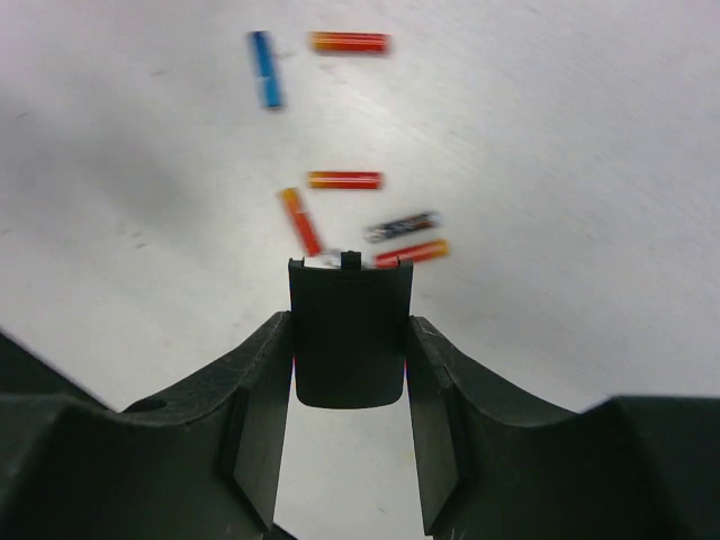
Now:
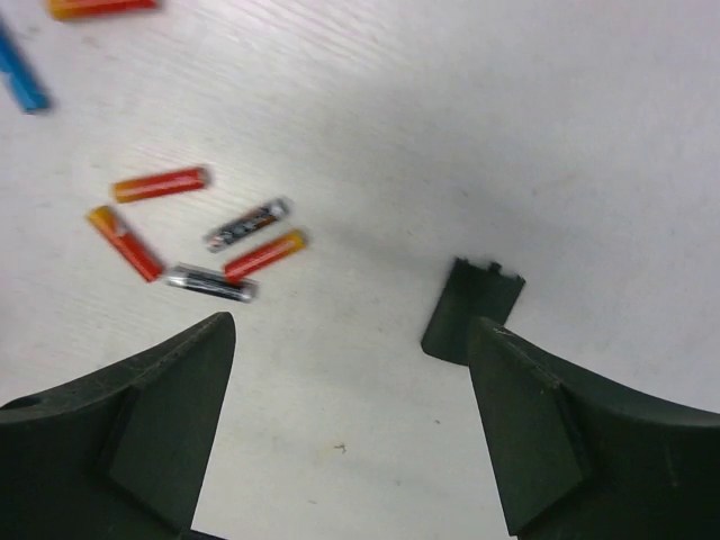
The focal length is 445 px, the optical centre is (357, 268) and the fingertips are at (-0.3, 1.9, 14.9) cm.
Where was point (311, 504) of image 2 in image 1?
[387, 511]
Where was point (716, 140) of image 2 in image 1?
out of view
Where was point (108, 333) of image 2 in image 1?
[256, 296]
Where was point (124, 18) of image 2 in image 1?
[357, 55]
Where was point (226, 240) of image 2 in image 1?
[386, 233]
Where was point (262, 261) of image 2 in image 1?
[407, 258]
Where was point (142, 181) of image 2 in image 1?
[332, 173]
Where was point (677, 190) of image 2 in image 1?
out of view
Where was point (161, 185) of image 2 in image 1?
[346, 179]
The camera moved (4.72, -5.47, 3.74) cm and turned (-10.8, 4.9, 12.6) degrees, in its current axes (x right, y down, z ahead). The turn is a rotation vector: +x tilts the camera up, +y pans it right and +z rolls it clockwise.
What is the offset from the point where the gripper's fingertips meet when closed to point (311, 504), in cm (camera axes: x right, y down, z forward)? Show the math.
Same point in image 1: (387, 511)
Lens distortion: small
With the camera's turn undone = (387, 511) rotated by (10.8, -4.9, -12.6) degrees = (387, 404)
Parallax in y = 404 - 504 = -100 px
Pixels from centre = 404 - 268 = 136 px
Depth = (focal length · move down - pixels from centre · move ahead) / parallax = (445 · (-5.47) - 136 · 3.74) / (-100) = (-2434.15 - 508.64) / (-100) = -2942.79 / (-100) = 29.4 cm
Right of the camera ≈ -3.1 cm
Down from the camera ≈ 15.8 cm
From the fingertips = (right, down, depth) - fingertips = (-3.1, 15.8, 29.4) - (-0.3, 1.9, 14.9) = (-2.8, 13.9, 14.5) cm
Would the fingertips close on that exact spot? no
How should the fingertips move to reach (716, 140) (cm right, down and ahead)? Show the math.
Same point in image 1: out of view, so can't triangulate
Depth ≈ 20.5 cm
Right of the camera ≈ 16.8 cm
Down from the camera ≈ -6.0 cm
From the fingertips = (right, down, depth) - fingertips = (16.8, -6.0, 20.5) - (-0.3, 1.9, 14.9) = (17.1, -7.9, 5.6) cm
Would the fingertips close on that exact spot? no
